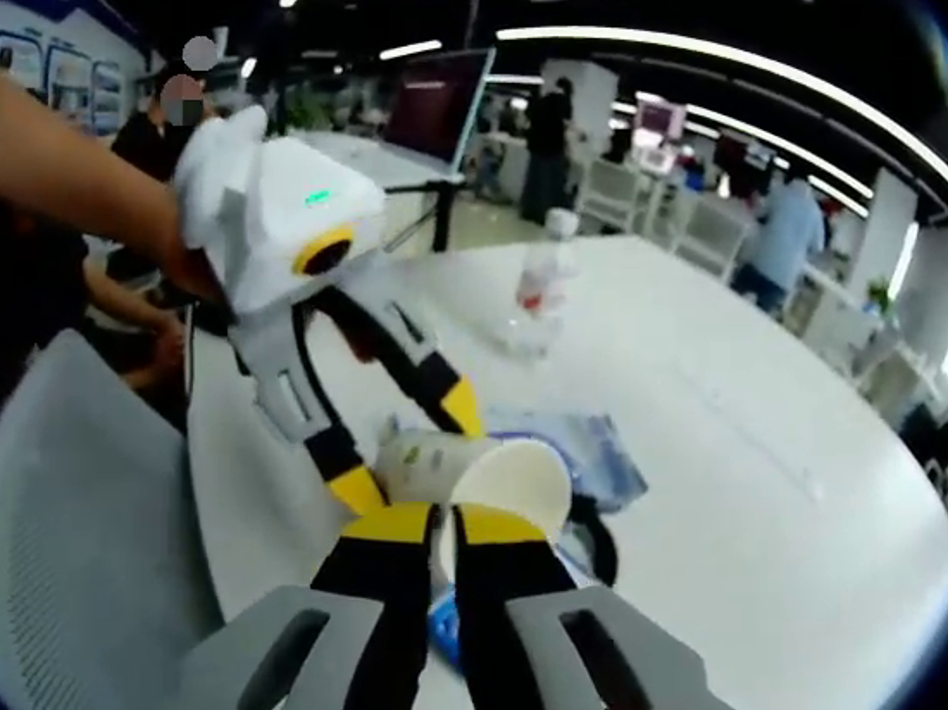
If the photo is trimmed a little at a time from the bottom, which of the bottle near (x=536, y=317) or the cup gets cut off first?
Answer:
the cup
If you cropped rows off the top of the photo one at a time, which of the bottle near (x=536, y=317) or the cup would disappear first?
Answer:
the bottle
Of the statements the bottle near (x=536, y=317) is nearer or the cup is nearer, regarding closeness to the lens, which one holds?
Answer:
the cup is nearer
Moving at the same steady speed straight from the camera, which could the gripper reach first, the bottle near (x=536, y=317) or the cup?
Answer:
the cup
